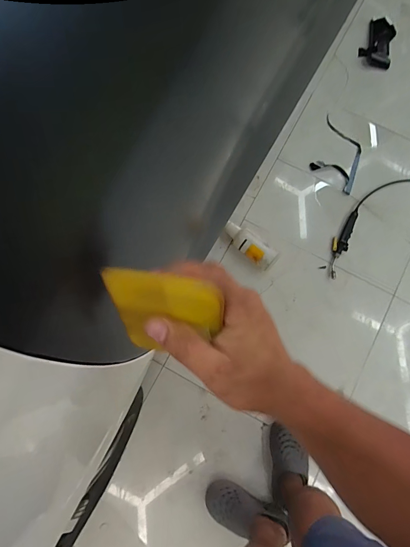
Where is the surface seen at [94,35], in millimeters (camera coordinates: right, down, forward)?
(-161, -345, 476)

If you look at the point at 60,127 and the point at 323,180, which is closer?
the point at 60,127

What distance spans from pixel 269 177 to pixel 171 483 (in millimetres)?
1106

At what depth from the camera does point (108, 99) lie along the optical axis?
525mm

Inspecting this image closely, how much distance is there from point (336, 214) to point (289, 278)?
30.1cm

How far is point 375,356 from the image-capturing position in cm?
112.6

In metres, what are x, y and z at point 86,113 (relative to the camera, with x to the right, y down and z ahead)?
(-0.188, -0.253, 0.520)

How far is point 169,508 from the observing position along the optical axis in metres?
1.004

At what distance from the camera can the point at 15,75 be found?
455mm

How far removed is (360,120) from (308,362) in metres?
0.941

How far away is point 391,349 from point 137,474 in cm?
93.6

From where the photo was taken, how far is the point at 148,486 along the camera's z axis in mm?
1034

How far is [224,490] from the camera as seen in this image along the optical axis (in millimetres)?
993

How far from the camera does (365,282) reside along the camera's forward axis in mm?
1132

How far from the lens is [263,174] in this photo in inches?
49.52

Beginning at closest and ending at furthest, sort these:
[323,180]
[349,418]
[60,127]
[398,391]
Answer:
[349,418] < [60,127] < [398,391] < [323,180]

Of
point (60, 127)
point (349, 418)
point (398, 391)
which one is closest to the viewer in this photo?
point (349, 418)

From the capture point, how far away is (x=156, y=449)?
3.463 feet

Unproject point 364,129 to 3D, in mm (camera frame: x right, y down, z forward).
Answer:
(626, -565, 1291)

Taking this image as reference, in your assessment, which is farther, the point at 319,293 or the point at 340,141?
the point at 340,141

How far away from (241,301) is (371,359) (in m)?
1.109

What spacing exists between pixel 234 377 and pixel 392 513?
0.600ft

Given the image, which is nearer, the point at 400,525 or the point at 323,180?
the point at 400,525
